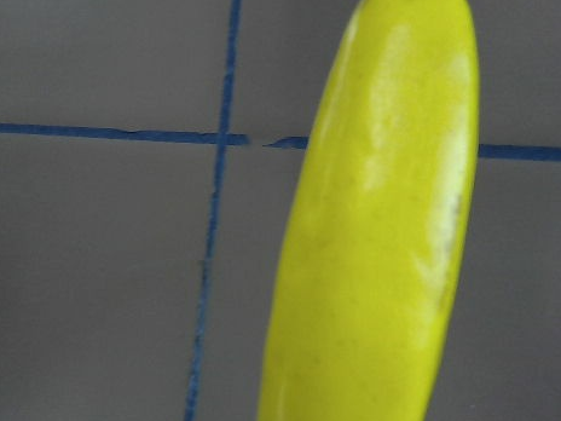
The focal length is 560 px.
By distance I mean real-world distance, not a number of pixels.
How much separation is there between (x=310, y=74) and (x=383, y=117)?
0.365 m

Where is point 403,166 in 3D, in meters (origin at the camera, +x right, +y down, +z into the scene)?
(0.024, -0.009, 0.109)

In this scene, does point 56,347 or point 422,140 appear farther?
point 56,347

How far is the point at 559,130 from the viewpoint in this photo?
39.4cm

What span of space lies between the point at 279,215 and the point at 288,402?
347mm

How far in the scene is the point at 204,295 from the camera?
47.9 centimetres

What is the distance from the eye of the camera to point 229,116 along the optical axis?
486 mm

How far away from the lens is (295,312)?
11.6 centimetres

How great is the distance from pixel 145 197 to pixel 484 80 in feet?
0.988

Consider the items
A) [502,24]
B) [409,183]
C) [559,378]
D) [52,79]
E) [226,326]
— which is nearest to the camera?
[409,183]

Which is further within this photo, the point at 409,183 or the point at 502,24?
the point at 502,24

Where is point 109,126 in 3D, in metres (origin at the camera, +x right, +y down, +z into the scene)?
(-0.164, -0.081, 0.532)

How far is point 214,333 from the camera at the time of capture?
47.3 cm

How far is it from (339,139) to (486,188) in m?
0.323

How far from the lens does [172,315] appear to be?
1.603ft

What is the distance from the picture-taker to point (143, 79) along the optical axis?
0.522 metres

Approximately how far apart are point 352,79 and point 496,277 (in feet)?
1.063

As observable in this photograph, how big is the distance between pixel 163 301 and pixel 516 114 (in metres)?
0.323

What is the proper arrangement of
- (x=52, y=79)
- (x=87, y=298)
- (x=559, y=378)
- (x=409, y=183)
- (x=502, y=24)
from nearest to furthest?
(x=409, y=183) < (x=559, y=378) < (x=502, y=24) < (x=87, y=298) < (x=52, y=79)

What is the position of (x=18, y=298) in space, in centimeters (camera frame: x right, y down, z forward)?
(-26.2, 8.8, 55.3)

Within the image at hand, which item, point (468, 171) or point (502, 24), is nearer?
point (468, 171)

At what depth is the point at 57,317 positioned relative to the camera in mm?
533

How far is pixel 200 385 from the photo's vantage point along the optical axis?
47.3cm
